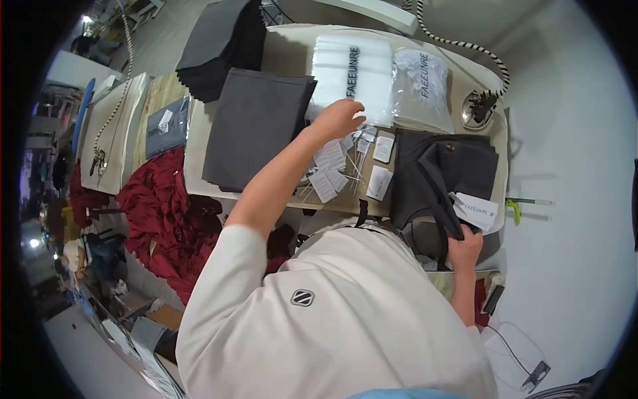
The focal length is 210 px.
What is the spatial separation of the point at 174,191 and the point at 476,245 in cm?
105.5

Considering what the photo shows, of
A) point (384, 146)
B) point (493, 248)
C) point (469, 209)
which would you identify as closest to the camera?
point (469, 209)

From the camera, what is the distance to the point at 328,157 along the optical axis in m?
0.643

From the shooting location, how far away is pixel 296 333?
17.6 centimetres

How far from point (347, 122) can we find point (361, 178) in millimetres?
287

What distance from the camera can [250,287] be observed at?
0.243m

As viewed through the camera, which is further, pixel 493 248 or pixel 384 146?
pixel 493 248

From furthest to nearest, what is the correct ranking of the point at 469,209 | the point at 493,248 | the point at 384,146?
1. the point at 493,248
2. the point at 384,146
3. the point at 469,209

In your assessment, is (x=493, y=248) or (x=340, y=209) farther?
(x=493, y=248)

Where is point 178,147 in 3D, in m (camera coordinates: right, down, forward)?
(-0.731, -0.265, 0.725)

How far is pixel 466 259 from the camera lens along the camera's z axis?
379 mm

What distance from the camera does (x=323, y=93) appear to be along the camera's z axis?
2.058 feet

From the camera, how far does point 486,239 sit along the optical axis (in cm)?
136.4

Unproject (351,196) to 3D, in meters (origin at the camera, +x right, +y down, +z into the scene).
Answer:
(0.055, -0.028, 0.695)

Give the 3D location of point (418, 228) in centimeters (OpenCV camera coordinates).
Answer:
(65.4, 18.5, 151.5)

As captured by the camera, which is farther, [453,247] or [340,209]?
[340,209]

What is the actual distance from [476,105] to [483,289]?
2.944ft

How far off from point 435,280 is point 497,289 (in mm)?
418

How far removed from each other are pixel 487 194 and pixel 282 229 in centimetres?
133.9

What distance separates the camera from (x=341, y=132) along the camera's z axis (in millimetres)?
424

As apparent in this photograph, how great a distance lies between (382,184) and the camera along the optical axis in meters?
0.686

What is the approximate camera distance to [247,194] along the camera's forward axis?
0.348 m

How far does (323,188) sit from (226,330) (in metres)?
0.553
